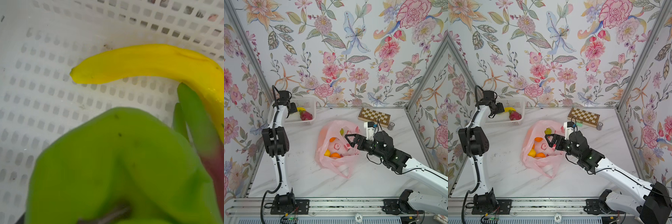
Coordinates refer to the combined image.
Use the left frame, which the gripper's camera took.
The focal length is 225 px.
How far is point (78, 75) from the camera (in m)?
0.199
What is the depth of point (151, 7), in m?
0.183
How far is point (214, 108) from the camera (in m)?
0.202
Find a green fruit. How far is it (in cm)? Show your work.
Position in the image: (126, 204)
Endpoints: (28, 199), (216, 199)
Span in pixels = 216 - 28 = 188 px
Real span ~ 5.6 cm
Depth = focal length * real span / span in pixels = 225 * 5.6 / 188 = 6.7 cm
